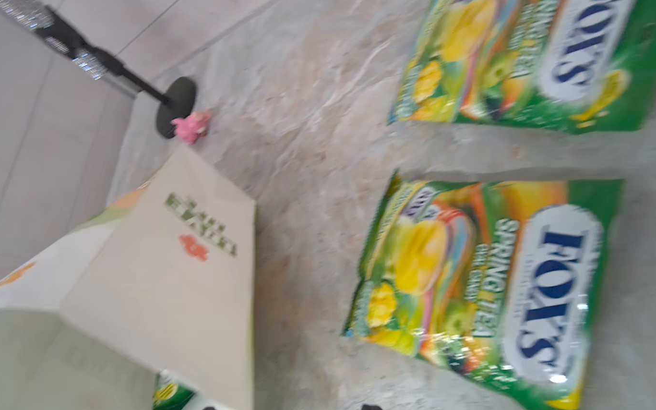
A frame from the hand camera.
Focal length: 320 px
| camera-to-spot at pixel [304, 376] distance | 29.0 centimeters. |
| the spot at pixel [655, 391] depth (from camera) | 18.4 centimeters. |
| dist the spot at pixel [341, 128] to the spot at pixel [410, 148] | 8.7 centimeters. |
